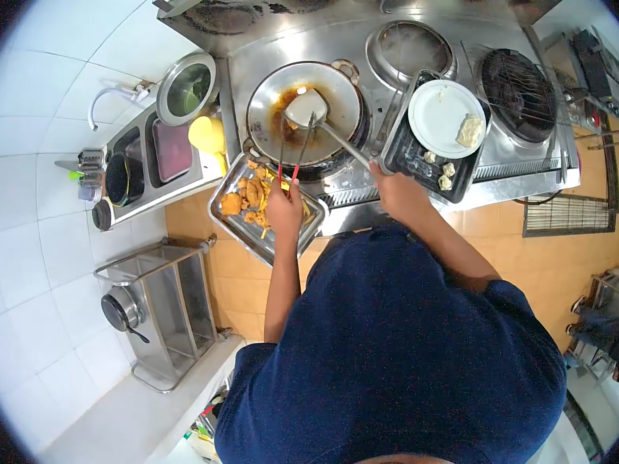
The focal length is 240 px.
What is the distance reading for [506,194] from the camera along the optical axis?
56.7 centimetres

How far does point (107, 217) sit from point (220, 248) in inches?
33.93

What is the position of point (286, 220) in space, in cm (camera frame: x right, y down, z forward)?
(-4.9, -2.4, 51.0)

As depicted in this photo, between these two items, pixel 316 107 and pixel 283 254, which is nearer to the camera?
pixel 283 254

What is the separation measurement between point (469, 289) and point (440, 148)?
1.298 feet

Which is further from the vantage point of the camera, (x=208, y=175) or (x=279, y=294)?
(x=208, y=175)

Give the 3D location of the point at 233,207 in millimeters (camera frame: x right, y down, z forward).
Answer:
(-250, -80, 749)

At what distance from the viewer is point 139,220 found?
148.2cm

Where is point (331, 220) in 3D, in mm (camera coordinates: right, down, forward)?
(148, -78, 1577)

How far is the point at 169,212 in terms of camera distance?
5.380 ft

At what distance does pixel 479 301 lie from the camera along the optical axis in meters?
0.285

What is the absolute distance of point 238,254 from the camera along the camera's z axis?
1680mm

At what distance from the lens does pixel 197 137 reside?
707 mm

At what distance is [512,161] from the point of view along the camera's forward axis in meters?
0.583

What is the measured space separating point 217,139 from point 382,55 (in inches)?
24.32

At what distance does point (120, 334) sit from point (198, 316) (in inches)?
25.90

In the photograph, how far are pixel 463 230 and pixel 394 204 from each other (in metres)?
1.290

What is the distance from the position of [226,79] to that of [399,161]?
66.1cm

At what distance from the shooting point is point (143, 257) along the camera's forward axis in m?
1.408

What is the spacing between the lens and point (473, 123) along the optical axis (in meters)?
0.473

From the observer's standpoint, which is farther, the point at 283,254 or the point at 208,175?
the point at 208,175
